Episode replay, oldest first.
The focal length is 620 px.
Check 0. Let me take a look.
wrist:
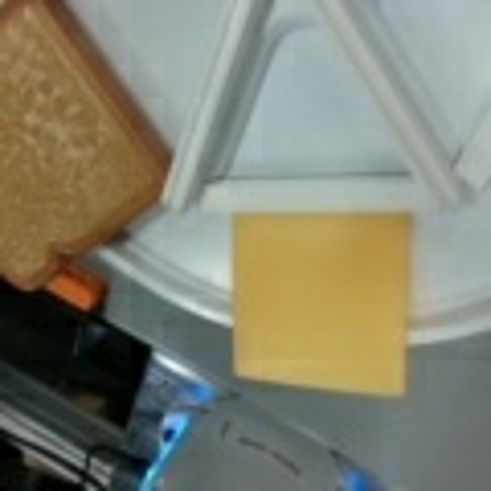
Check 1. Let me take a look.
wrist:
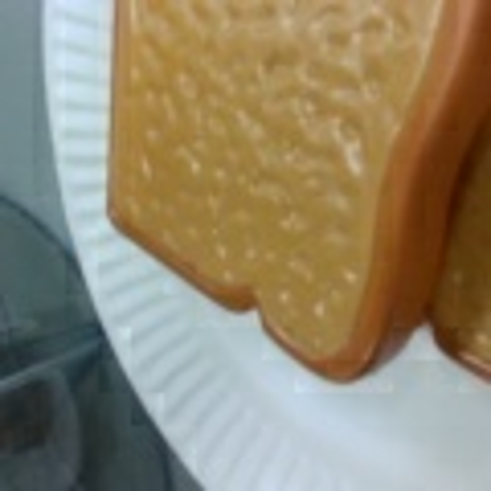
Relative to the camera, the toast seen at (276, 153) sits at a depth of 10.9 cm.
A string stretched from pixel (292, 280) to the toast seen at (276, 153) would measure 2.3 cm.
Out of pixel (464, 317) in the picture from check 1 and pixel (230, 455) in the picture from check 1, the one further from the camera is pixel (230, 455) in the picture from check 1.
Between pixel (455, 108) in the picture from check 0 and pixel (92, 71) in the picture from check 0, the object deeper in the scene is pixel (92, 71) in the picture from check 0.
